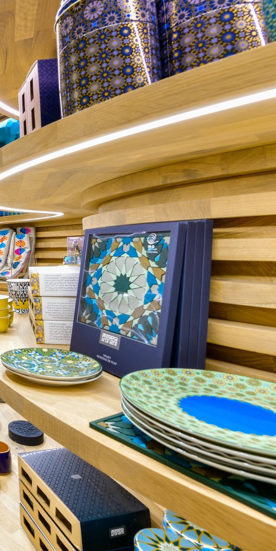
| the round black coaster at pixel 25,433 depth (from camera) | 1279 mm |
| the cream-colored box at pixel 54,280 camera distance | 949 mm |
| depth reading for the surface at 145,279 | 738 mm |
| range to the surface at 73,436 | 584 mm |
